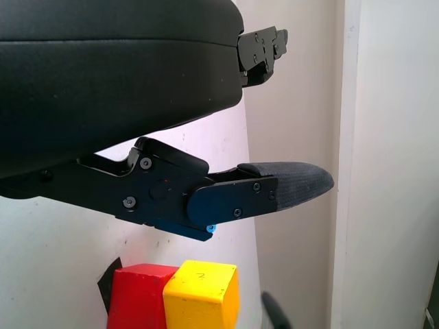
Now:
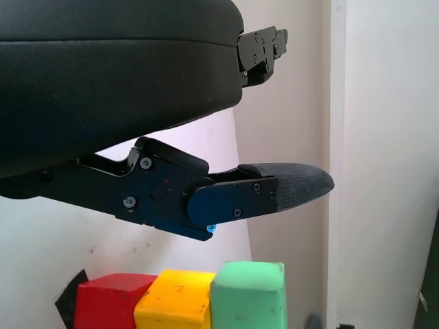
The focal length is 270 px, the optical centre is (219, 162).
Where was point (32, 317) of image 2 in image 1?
[81, 291]
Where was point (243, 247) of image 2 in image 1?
[251, 254]
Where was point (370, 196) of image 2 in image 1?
[376, 209]
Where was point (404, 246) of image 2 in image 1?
[409, 261]
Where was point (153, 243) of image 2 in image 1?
[171, 240]
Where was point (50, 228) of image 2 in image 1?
[96, 219]
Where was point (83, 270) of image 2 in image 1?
[118, 257]
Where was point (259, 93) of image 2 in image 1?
[269, 108]
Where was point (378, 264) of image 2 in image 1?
[383, 278]
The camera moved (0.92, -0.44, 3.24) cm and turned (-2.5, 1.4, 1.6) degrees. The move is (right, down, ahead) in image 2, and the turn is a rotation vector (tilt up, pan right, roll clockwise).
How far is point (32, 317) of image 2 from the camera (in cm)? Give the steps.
In image 1: (81, 291)
Lens distortion: small
Corrected for the turn = (81, 291) rotated by (2.5, -1.4, -1.6) degrees = (79, 282)
Shift in x = 79 - 32 = 47 px
Pixels from centre = 79 - 219 = -140 px
Depth = (focal length * move right - pixels from centre * move ahead) / shift = (270 * 0.92 - (-140) * 3.24) / 47 = (248.4 - (-453.6)) / 47 = 702 / 47 = 14.9 cm
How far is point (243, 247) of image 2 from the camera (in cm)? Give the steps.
In image 1: (251, 254)
Lens distortion: small
Corrected for the turn = (251, 254) rotated by (2.5, -1.4, -1.6) degrees = (246, 240)
Shift in y = 240 - 247 = -7 px, too small to triangulate
Depth: about 59.0 cm
